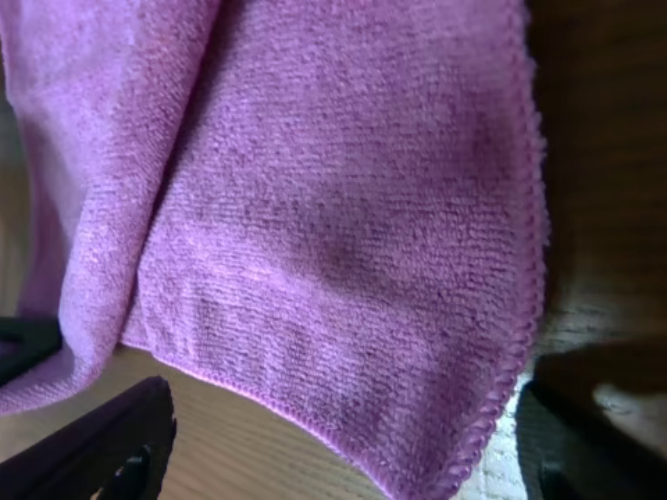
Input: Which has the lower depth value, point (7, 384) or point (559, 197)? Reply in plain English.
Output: The nearer one is point (559, 197).
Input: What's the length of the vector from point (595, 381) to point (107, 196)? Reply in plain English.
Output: Approximately 14.5 cm.
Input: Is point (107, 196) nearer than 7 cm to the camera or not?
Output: No
